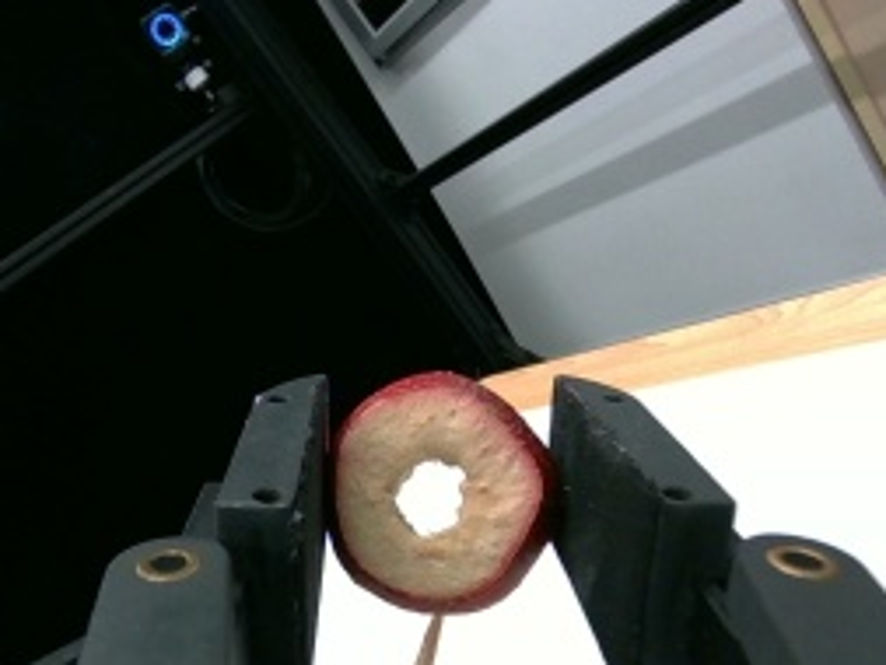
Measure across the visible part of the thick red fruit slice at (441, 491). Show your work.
Actual size ≈ 2.3 cm
Edge pixels: (334, 491), (551, 491)
Apparent size = 551 - 334 = 217 px
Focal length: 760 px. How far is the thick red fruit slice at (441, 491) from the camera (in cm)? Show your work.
Depth = focal length · actual size / apparent size = 760 · 2.3 / 217 = 8.1 cm
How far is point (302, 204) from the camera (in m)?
1.579
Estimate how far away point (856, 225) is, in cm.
135.5
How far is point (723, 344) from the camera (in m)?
0.477
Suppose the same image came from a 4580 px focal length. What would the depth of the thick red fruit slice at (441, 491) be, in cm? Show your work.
Depth = focal length · actual size / apparent size = 4580 · 2.3 / 217 = 48.5 cm
